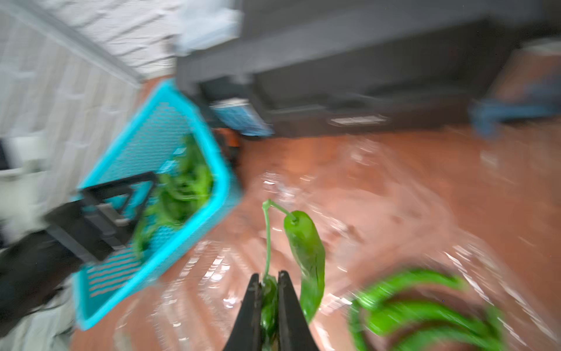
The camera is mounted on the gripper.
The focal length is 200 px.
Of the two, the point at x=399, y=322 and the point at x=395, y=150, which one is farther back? the point at x=395, y=150
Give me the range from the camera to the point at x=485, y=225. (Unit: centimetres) 21.0 cm
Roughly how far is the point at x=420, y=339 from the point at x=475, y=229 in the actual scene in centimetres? 12.5 cm
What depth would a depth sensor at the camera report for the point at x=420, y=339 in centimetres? 20.7 cm
